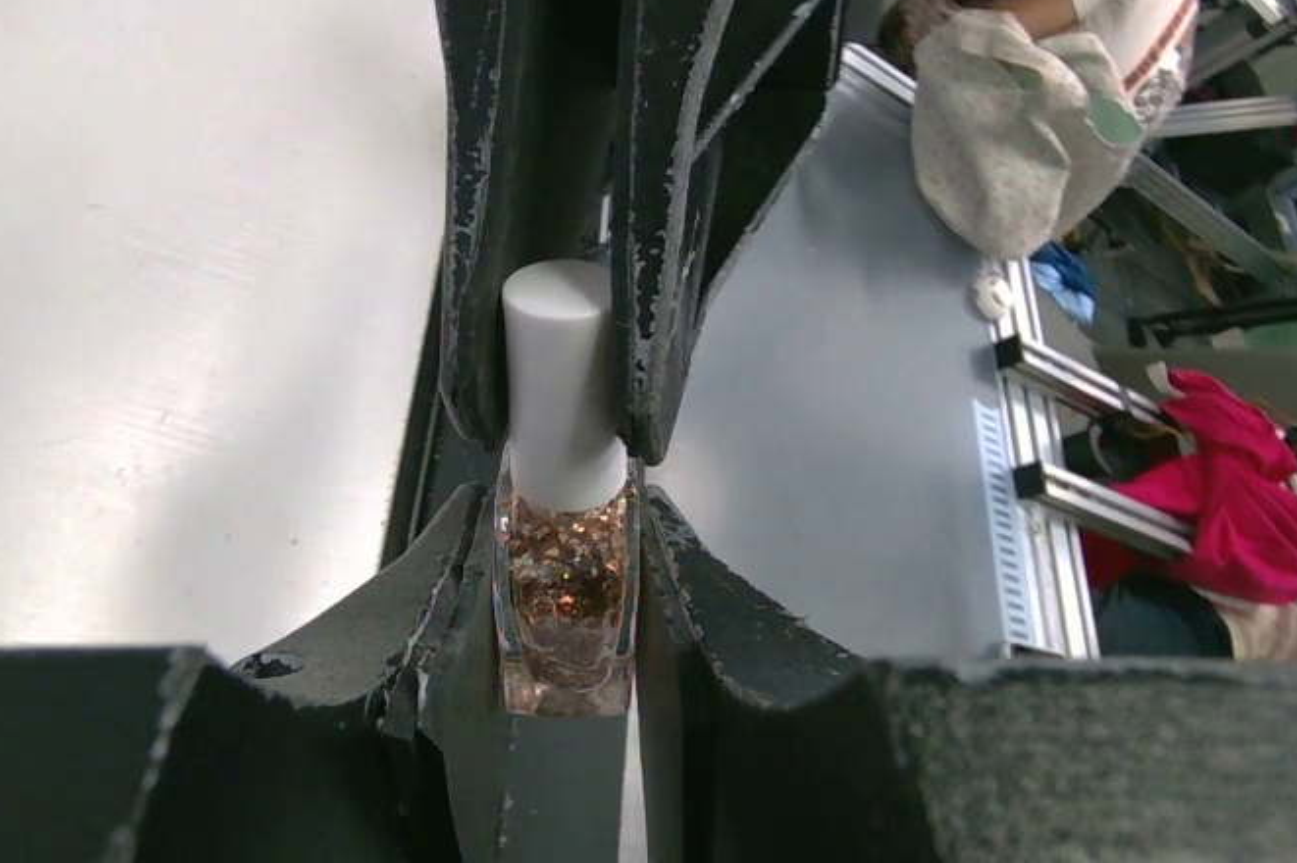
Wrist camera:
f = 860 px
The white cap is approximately 1.3cm in width.
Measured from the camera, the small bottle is 11.5cm away.
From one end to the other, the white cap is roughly 3.3cm.
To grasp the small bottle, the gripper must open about 2.1cm.
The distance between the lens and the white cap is 10.3cm.
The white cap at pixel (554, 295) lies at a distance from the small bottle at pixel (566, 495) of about 2.8cm.
